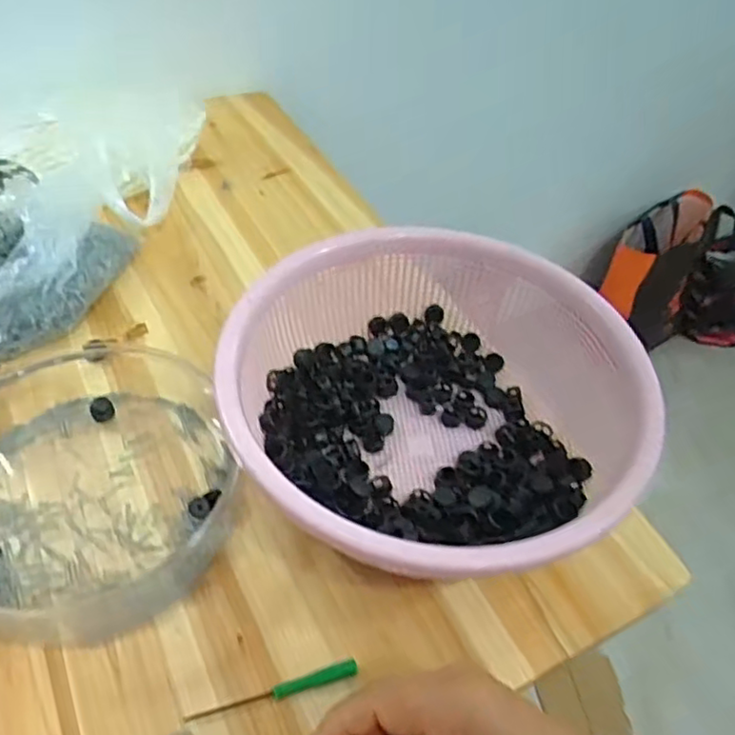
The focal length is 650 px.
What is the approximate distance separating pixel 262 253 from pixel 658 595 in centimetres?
45.5

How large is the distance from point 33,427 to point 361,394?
0.25m

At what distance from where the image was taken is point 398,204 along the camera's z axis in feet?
6.40

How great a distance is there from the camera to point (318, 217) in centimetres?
69.1

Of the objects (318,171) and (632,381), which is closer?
(632,381)

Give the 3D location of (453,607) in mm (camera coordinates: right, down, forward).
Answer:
(55, 154, 414)

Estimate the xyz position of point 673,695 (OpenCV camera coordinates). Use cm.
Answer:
(54.6, 58.5, 115.6)

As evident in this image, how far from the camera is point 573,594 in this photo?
0.43 meters

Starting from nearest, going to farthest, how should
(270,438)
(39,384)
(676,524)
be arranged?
1. (270,438)
2. (39,384)
3. (676,524)

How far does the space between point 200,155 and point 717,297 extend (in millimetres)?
1381

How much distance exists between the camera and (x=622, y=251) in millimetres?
1551

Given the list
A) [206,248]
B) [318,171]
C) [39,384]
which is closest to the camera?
[39,384]

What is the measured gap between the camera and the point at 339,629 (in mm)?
400

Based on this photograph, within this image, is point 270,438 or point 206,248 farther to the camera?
point 206,248

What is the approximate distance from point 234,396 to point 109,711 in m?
0.19

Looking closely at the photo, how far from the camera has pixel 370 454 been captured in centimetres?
48.3

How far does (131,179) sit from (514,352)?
0.44 meters

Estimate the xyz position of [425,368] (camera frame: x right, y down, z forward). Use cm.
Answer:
(4.8, 0.1, 53.8)

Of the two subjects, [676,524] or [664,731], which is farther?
[676,524]

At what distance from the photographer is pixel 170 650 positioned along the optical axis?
15.29 inches

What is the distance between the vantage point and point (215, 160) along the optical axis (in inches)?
29.98

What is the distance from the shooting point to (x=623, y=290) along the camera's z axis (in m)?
1.58

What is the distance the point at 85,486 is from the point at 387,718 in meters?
0.28
